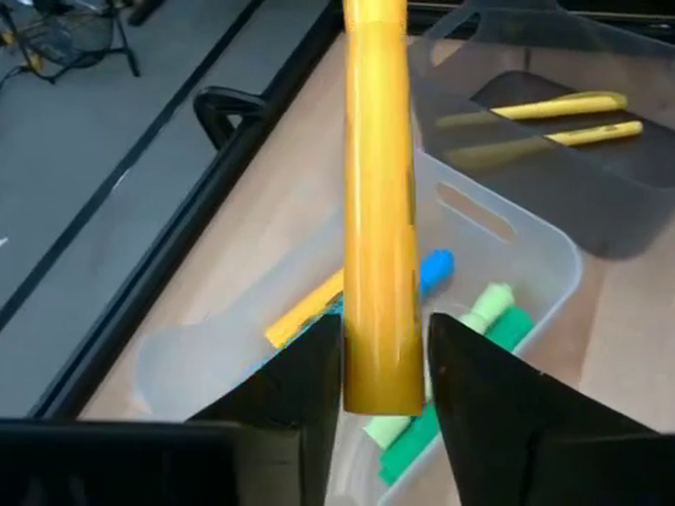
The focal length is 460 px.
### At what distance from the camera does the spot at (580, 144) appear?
About 0.326 m

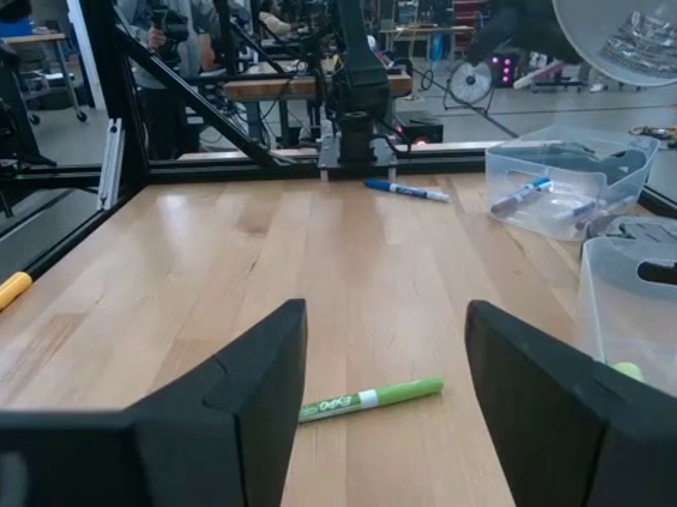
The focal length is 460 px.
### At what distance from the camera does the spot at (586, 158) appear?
About 0.609 m

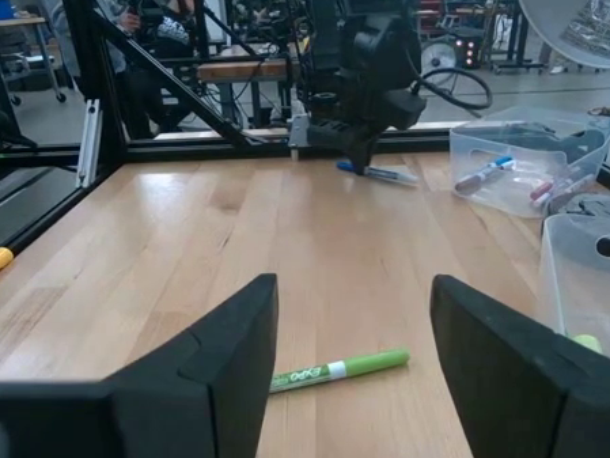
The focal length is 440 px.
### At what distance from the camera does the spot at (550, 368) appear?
About 0.062 m

